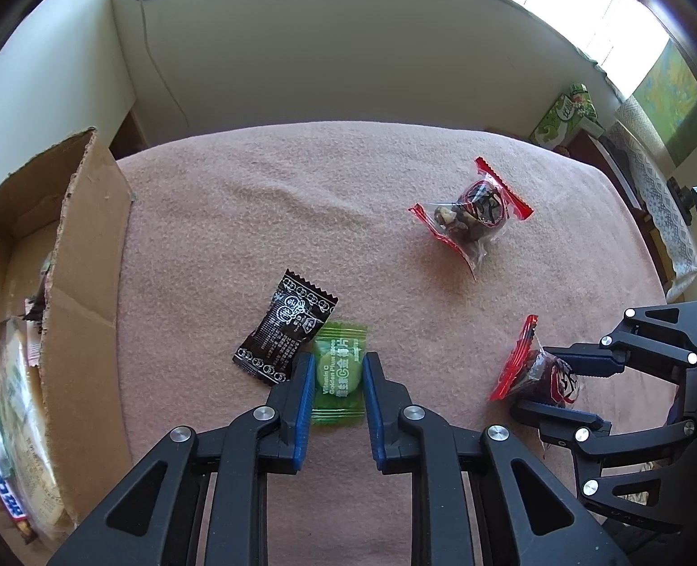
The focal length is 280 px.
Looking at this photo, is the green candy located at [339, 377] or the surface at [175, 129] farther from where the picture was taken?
surface at [175, 129]

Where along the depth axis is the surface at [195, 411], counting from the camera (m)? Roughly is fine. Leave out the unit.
0.10

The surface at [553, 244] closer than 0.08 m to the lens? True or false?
False

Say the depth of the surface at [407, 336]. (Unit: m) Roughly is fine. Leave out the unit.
0.13

